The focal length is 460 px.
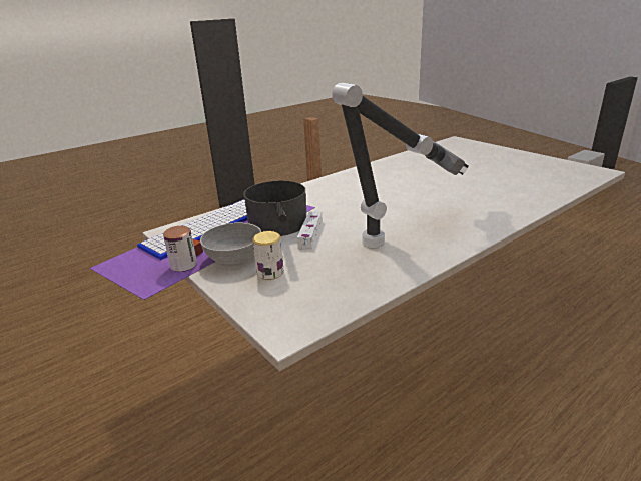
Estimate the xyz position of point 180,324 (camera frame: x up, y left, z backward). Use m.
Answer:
(-0.389, 0.650, -2.140)

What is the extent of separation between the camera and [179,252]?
125.0cm

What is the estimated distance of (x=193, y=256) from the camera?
1.287 meters

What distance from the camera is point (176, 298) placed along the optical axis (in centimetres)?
233.6

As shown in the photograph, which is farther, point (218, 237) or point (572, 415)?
point (572, 415)

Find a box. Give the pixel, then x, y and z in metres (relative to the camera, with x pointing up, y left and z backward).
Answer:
(309, 230), at (0.029, 0.032, -1.391)

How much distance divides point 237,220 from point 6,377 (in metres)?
1.231

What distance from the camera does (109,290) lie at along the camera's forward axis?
95.85 inches

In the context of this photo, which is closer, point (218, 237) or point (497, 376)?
point (218, 237)

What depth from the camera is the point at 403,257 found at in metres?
1.301

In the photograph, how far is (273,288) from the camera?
118.9 cm

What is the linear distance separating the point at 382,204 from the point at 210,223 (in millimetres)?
578

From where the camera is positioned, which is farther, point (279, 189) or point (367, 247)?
point (279, 189)

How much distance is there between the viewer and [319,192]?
1.772m

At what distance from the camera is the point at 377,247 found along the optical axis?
1350 mm

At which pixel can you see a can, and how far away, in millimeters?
(268, 255), 1189 millimeters

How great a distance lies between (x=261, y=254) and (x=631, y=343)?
64.06 inches

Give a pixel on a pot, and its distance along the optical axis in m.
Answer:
(267, 211), 1.406 m

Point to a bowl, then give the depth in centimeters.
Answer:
(229, 241), 138.3 centimeters

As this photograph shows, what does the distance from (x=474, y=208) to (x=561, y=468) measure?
2.774 feet

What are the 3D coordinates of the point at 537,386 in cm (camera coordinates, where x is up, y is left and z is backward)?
(-53.8, -80.1, -169.9)
